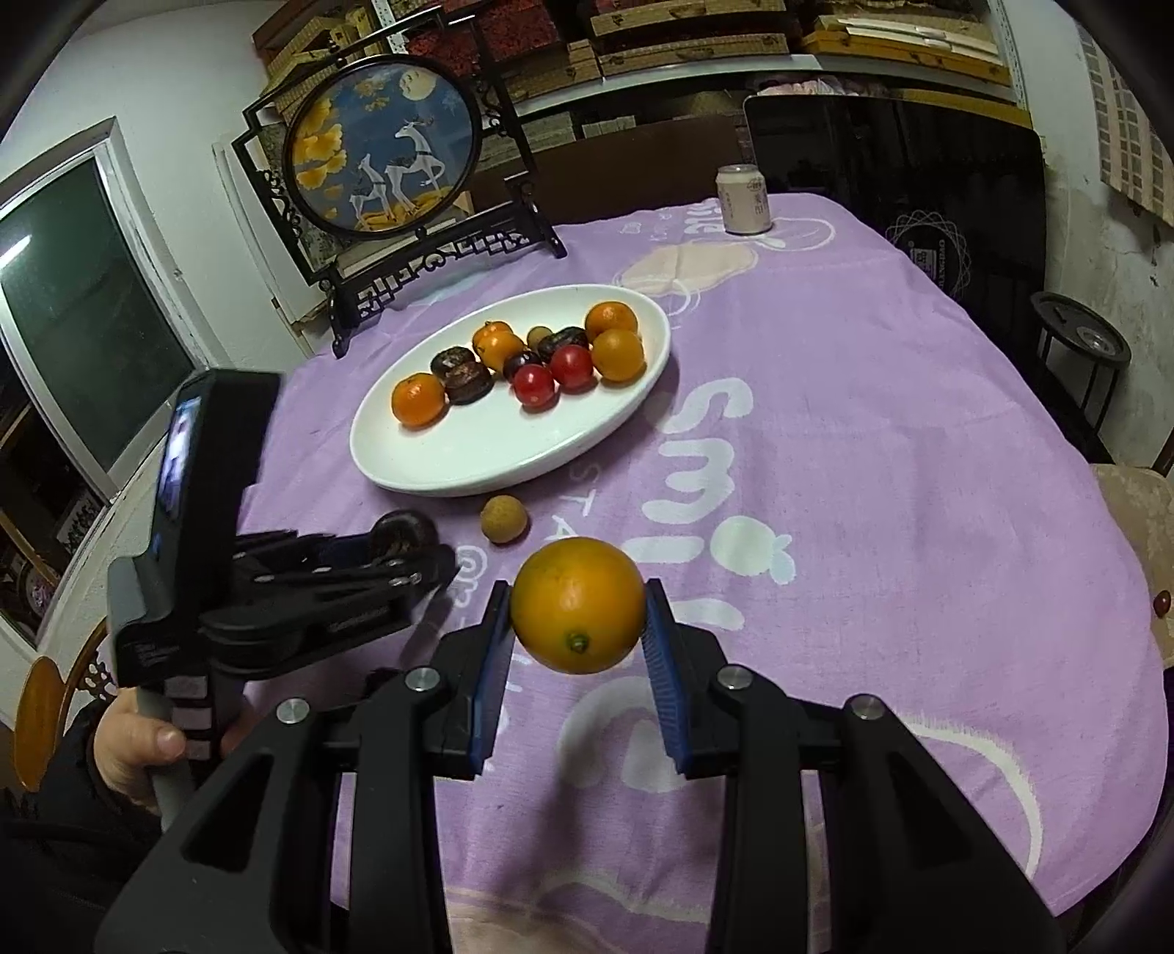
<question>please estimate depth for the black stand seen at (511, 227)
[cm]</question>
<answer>63.0 cm</answer>
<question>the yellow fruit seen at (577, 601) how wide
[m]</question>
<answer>0.033 m</answer>
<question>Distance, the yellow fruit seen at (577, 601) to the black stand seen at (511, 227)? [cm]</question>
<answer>68.8 cm</answer>
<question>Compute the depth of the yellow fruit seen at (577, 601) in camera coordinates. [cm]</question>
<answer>10.2 cm</answer>
